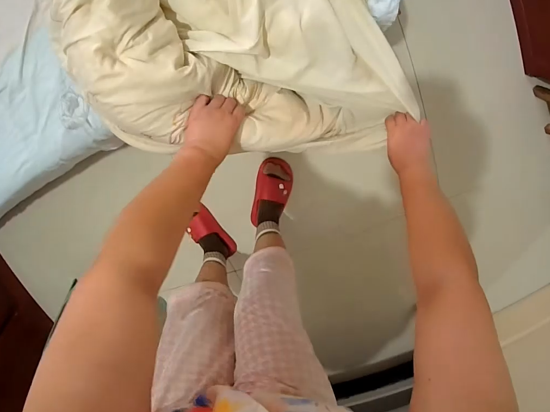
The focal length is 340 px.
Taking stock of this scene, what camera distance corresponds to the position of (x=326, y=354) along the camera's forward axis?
1555 mm

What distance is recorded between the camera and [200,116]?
1.630 ft

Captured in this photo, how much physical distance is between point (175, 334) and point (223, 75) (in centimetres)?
54.0

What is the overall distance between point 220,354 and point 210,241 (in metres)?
0.534

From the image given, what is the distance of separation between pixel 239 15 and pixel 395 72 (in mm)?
267

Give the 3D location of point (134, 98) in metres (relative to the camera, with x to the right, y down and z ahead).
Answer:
(-0.197, -0.148, 0.421)

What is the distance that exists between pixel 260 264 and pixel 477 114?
0.855 m

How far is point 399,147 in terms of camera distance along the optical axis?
20.80 inches

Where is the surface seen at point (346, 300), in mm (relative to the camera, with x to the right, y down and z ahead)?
(302, 405, 1371)

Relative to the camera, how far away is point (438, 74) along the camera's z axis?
89.8 centimetres

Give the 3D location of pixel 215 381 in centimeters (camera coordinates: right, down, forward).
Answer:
(-11.7, 33.8, 57.4)

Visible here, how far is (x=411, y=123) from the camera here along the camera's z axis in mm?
537

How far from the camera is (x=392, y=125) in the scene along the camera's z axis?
1.829 ft

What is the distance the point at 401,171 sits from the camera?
0.515m

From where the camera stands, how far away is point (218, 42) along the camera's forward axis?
1.480 ft

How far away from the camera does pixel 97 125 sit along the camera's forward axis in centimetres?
58.8

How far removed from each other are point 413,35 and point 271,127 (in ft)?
2.049

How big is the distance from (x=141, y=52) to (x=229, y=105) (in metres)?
0.175
